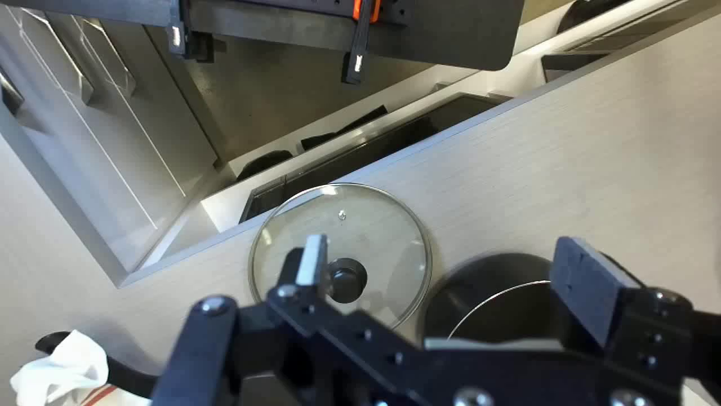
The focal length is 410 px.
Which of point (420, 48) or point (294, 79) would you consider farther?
point (294, 79)

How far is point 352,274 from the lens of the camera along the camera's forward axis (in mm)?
518

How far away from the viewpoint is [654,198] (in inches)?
23.38

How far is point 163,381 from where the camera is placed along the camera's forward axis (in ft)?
0.272

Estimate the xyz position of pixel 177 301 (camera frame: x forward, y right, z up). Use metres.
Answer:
(0.562, -0.251, -0.132)

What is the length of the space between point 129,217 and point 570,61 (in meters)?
0.858

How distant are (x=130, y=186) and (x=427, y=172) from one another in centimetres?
56.1

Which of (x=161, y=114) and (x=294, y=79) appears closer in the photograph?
(x=161, y=114)

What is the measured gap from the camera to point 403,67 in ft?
4.396

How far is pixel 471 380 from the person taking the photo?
8.1cm

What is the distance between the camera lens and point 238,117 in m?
1.408

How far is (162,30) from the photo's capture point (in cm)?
127.2

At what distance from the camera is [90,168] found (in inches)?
26.31

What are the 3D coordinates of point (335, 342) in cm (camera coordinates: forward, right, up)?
(8.8, -0.6, -3.0)

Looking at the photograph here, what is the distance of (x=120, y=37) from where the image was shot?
1.002m

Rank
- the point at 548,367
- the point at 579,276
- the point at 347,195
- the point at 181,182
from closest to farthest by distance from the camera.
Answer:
the point at 548,367, the point at 579,276, the point at 347,195, the point at 181,182

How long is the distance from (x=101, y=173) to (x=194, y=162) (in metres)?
0.443

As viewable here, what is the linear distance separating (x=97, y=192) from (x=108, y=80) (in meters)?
0.318

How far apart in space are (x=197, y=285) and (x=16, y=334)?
0.838ft

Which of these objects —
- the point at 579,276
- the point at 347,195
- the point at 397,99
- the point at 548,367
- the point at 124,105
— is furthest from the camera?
the point at 397,99

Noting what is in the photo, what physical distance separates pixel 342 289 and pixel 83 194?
0.423m

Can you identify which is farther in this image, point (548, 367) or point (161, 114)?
point (161, 114)

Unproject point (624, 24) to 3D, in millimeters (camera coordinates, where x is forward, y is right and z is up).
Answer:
(824, 524, 358)
